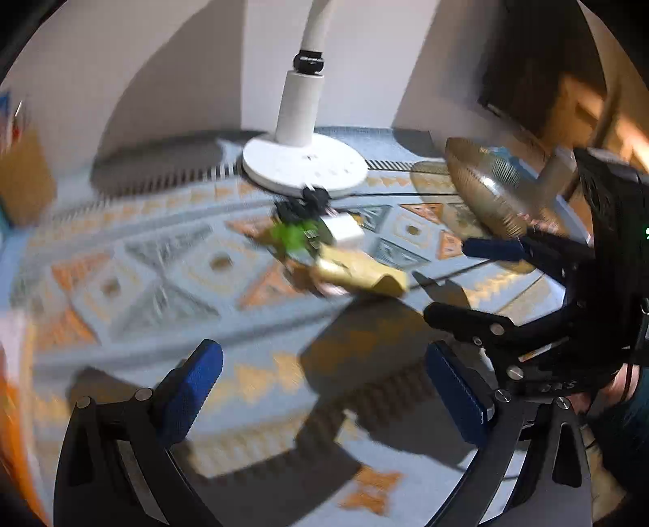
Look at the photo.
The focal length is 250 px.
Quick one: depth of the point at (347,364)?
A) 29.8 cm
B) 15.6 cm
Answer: B
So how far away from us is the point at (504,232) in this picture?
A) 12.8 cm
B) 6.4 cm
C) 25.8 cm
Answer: C
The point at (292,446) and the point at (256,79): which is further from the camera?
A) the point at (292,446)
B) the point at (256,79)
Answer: B
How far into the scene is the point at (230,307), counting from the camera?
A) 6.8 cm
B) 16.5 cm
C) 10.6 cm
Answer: B
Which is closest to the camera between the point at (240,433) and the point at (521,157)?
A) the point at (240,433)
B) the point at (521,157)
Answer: A
